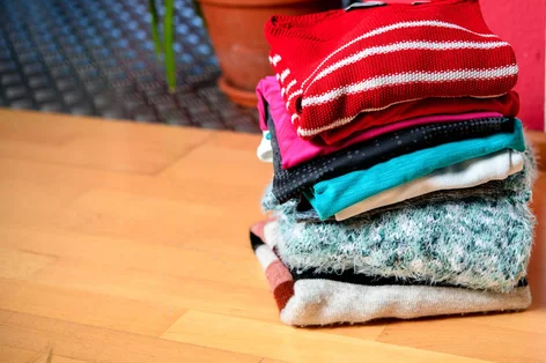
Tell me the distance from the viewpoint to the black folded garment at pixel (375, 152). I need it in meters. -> Roughly 1.27 meters
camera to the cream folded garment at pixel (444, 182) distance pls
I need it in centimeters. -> Roughly 129 centimeters
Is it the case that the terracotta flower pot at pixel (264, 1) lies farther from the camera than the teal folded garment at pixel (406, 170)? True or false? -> True
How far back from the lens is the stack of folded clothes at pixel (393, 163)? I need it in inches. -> Roughly 50 inches
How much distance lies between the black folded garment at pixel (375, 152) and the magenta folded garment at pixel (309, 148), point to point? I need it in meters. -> Roughly 0.07 meters
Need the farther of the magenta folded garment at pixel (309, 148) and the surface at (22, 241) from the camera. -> The surface at (22, 241)
